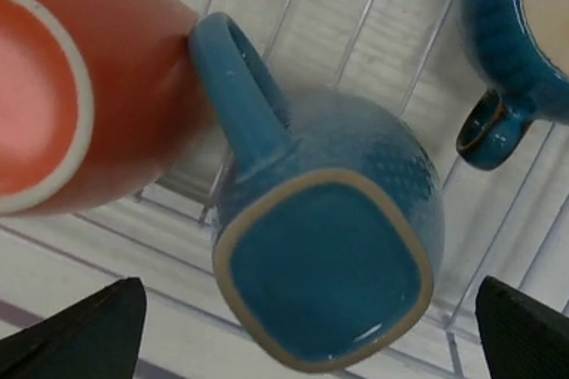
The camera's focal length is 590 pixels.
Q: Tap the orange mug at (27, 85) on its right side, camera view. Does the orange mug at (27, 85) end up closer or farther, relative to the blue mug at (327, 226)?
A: Farther
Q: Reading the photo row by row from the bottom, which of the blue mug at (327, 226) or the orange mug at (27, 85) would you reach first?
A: The blue mug
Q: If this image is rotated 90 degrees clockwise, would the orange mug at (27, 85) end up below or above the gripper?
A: Above
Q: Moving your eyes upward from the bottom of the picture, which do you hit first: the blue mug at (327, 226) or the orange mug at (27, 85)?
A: The blue mug
